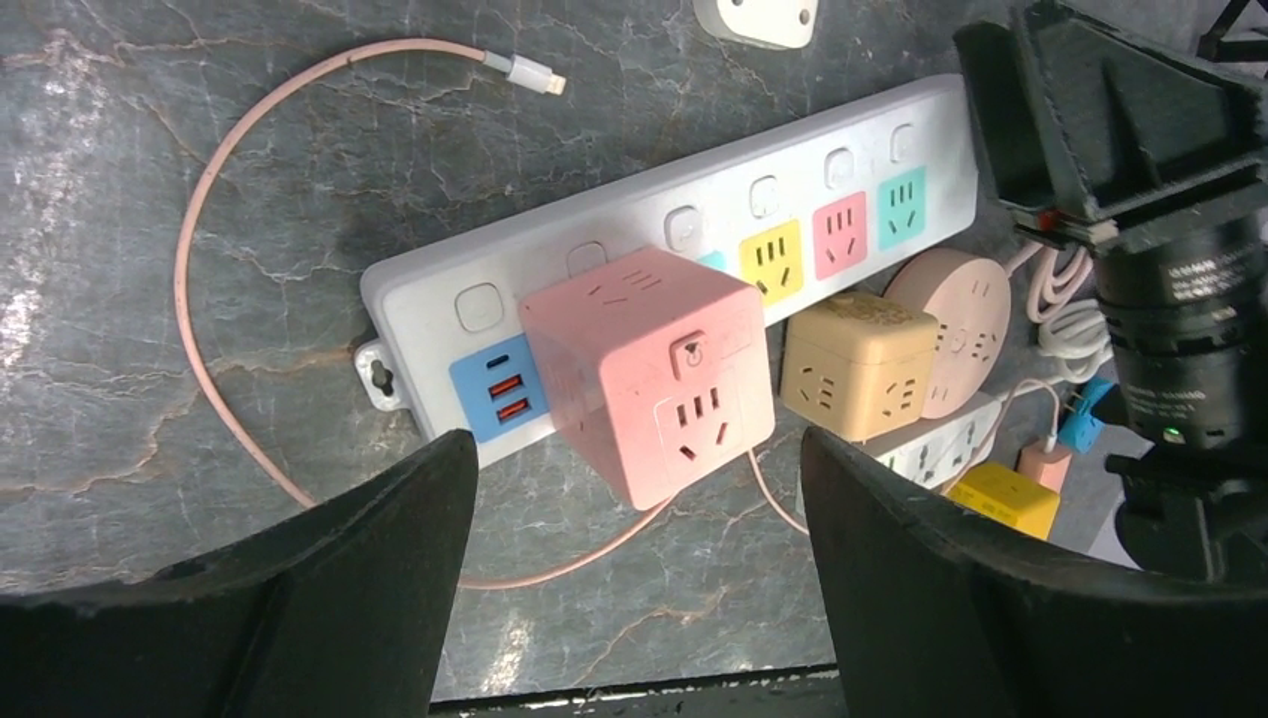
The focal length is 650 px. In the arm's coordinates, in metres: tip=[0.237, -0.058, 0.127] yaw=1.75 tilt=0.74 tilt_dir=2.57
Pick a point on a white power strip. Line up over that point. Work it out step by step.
White power strip: pixel (842, 190)
Going straight down, the gripper lands at: (497, 335)
Offset right in the picture ≈ 0.162 m
Offset up in the picture ≈ 0.039 m
Picture right, in the arm's axes = (cos(yaw), sin(yaw)) = (cos(1.75), sin(1.75)) = (-0.178, 0.984)
Picture up, in the arm's axes = (-sin(yaw), cos(yaw)) = (-0.984, -0.178)
Move = offset right · picture right + offset up · picture up = 0.162 · (-0.178, 0.984) + 0.039 · (-0.984, -0.178) = (-0.067, 0.152) m
New position = tip + move = (0.237, -0.058) + (-0.067, 0.152) = (0.170, 0.094) m
Length of the move = √((-0.067)² + 0.152²) = 0.166 m
Lined up before moving (within 0.02 m)? 0.166 ≥ 0.02, so no
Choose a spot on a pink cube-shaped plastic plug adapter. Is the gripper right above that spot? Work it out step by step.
Pink cube-shaped plastic plug adapter: pixel (645, 332)
Going straight down, the gripper lands at: (497, 335)
Offset right in the picture ≈ 0.024 m
Offset up in the picture ≈ 0.013 m
Picture right, in the arm's axes = (cos(yaw), sin(yaw)) = (cos(1.75), sin(1.75)) = (-0.178, 0.984)
Picture up, in the arm's axes = (-sin(yaw), cos(yaw)) = (-0.984, -0.178)
Move = offset right · picture right + offset up · picture up = 0.024 · (-0.178, 0.984) + 0.013 · (-0.984, -0.178) = (-0.017, 0.021) m
New position = tip + move = (0.237, -0.058) + (-0.017, 0.021) = (0.220, -0.037) m
Length of the move = √((-0.017)² + 0.021²) = 0.027 m
Lined up (within 0.02 m)? 0.027 ≥ 0.02, so no
